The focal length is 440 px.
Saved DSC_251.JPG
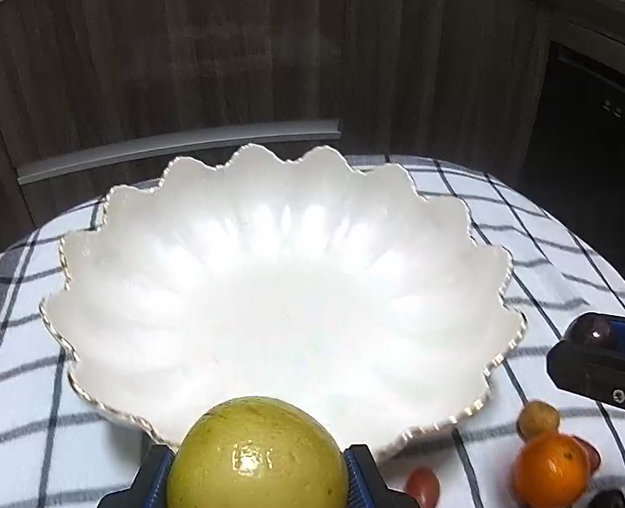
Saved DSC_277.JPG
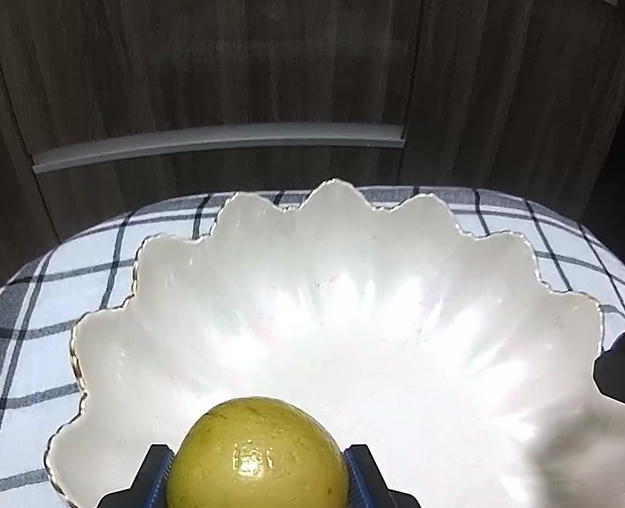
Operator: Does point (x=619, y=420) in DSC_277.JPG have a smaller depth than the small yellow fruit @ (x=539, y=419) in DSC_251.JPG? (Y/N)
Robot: Y.
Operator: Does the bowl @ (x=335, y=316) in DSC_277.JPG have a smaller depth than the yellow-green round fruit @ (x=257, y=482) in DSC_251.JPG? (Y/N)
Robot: N.
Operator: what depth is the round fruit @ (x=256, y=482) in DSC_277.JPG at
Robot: Around 8.6 cm.
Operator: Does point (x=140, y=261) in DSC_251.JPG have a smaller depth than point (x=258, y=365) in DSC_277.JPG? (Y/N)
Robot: N.
